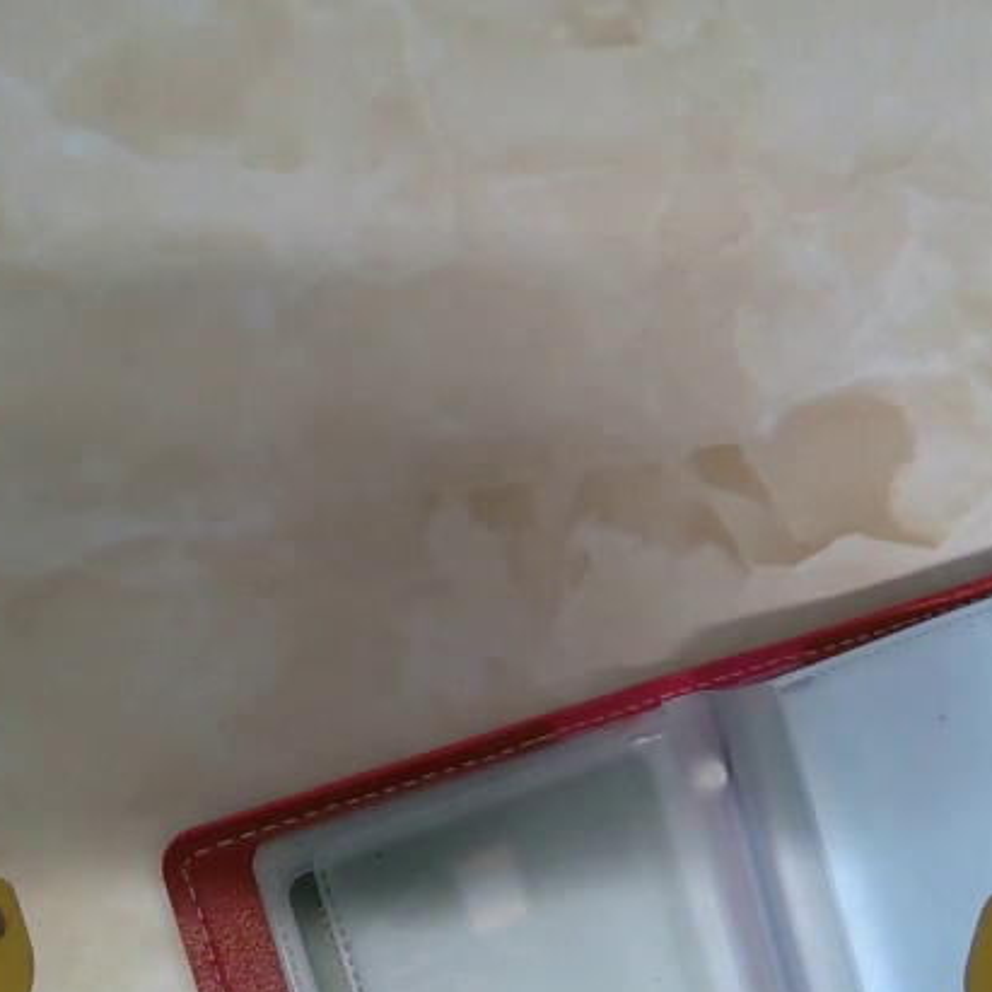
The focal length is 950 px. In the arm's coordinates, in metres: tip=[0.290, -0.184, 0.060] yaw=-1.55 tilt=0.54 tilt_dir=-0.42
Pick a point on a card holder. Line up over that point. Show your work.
Card holder: pixel (701, 918)
Going straight down, the gripper lands at: (419, 829)
Error right in the picture ≈ 0.044 m
Error up in the picture ≈ -0.016 m
Picture right, in the arm's axes = (cos(yaw), sin(yaw)) = (cos(-1.55), sin(-1.55)) = (0.021, -1.000)
Picture up, in the arm's axes = (-sin(yaw), cos(yaw)) = (1.000, 0.021)
Move = error right · picture right + error up · picture up = 0.044 · (0.021, -1.000) + (-0.016) · (1.000, 0.021) = (-0.015, -0.044) m
Target = tip + move = (0.290, -0.184) + (-0.015, -0.044) = (0.275, -0.228) m
Distance to move = √((-0.015)² + (-0.044)²) = 0.046 m
Lined up already (within 0.02 m)? 0.046 ≥ 0.02, so no
